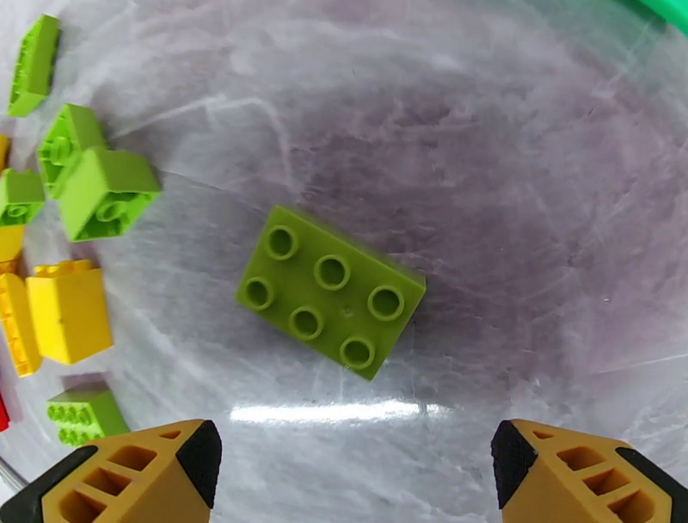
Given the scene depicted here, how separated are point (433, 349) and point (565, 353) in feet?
0.158

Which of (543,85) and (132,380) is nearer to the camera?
(543,85)

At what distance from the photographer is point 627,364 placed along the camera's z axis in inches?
4.01

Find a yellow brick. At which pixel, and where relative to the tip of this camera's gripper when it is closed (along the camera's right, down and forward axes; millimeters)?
[69,310], offset (-124, -29, 27)

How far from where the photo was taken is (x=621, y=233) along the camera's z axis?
0.098m

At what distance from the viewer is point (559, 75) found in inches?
3.72

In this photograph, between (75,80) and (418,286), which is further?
(75,80)

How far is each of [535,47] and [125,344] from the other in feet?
0.682

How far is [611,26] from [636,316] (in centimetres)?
11.2

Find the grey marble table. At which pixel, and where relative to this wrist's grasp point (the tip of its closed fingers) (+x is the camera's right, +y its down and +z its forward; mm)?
(533, 215), offset (54, -64, 14)

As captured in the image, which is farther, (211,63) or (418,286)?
(211,63)

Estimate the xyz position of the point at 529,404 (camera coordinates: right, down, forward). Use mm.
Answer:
(63, 50, 111)

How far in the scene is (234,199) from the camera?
0.396 feet

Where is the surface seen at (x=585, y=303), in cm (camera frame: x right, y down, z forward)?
(7.8, 1.3, 10.3)

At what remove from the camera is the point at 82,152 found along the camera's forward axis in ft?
0.356

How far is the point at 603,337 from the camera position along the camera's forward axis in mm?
103

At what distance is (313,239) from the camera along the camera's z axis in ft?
0.313

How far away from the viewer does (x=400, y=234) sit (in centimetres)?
11.2

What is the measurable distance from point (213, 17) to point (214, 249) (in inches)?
3.80
